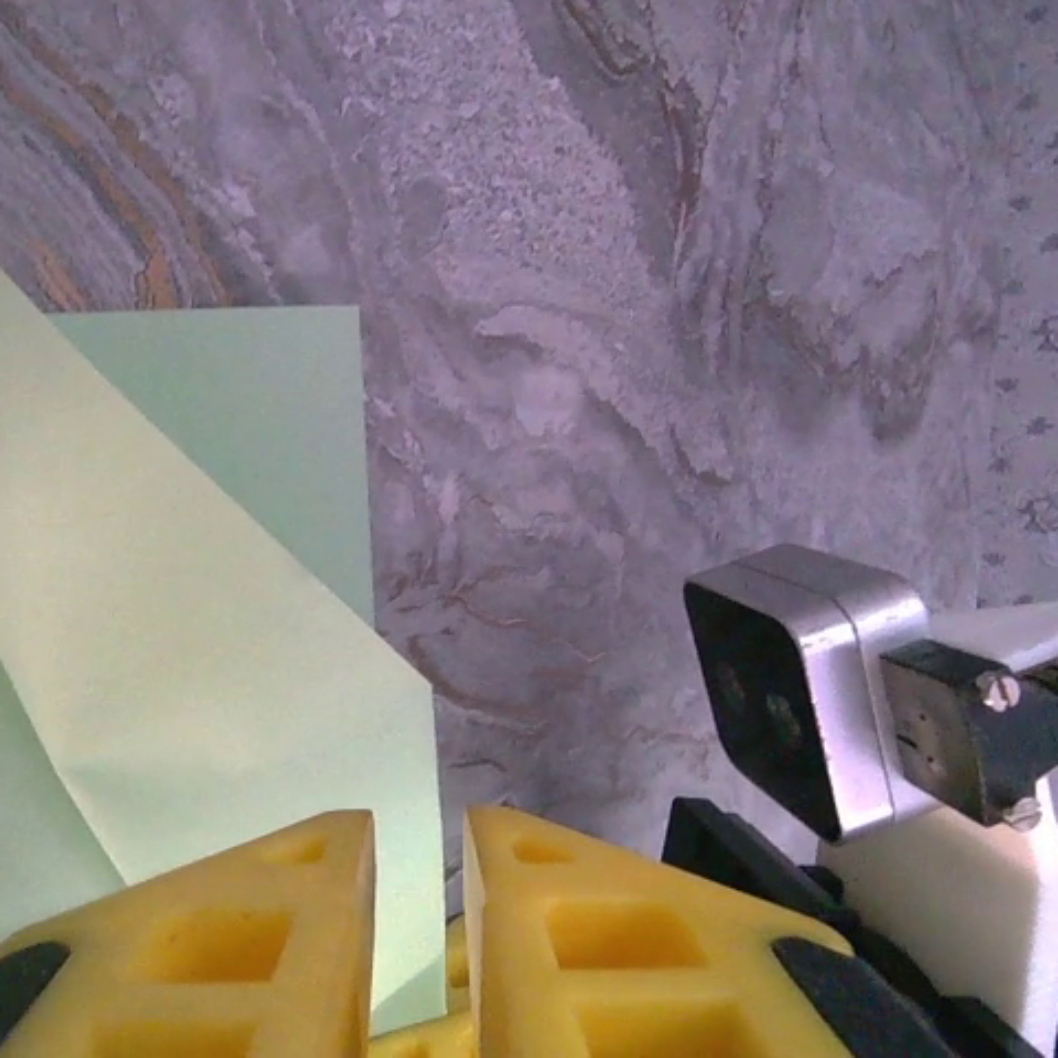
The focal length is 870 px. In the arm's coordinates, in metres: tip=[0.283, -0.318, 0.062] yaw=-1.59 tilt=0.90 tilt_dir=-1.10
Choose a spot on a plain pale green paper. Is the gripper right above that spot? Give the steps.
Plain pale green paper: at (212, 704)
Spot straight below the gripper: (227, 779)
Error right in the picture ≈ -0.003 m
Error up in the picture ≈ 0.011 m
Picture right, in the arm's axes = (cos(yaw), sin(yaw)) = (cos(-1.59), sin(-1.59)) = (-0.019, -1.000)
Picture up, in the arm's axes = (-sin(yaw), cos(yaw)) = (1.000, -0.019)
Move = error right * picture right + error up * picture up = -0.003 * (-0.019, -1.000) + 0.011 * (1.000, -0.019) = (0.011, 0.003) m
New position = tip + move = (0.283, -0.318) + (0.011, 0.003) = (0.294, -0.315) m
Length of the move = sqrt(0.011^2 + 0.003^2) = 0.011 m
Lined up (within 0.02 m)? 0.011 < 0.02, so yes
